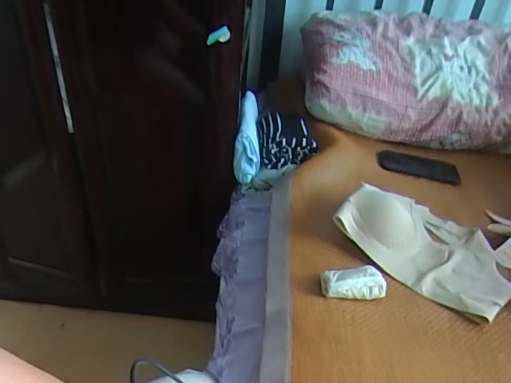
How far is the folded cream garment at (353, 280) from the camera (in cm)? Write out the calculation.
Opposite edges: (319, 281), (386, 282)
True span ≈ 10.5 cm
Span in the image = sqrt((386 - 319)^2 + (282 - 281)^2) = 67 px
Focal length ≈ 420 px
Depth = focal length * true span / span in the image = 420 * 10.5 / 67 = 65.8 cm
